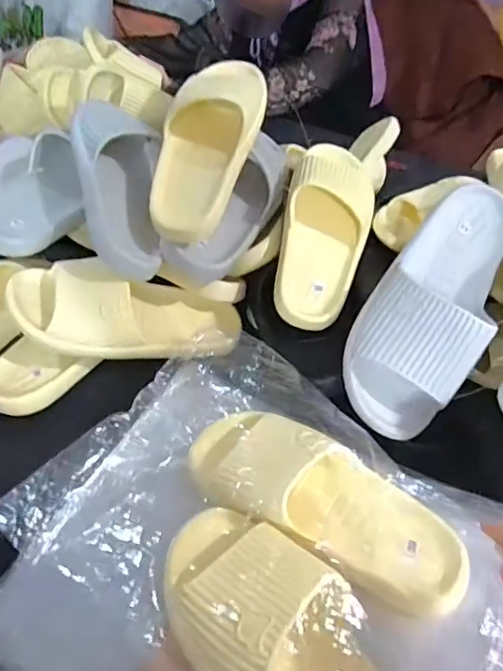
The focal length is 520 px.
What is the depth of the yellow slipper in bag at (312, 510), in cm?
43.7
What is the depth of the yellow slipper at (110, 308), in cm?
56.7
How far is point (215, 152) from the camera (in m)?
0.553
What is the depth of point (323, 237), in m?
0.555
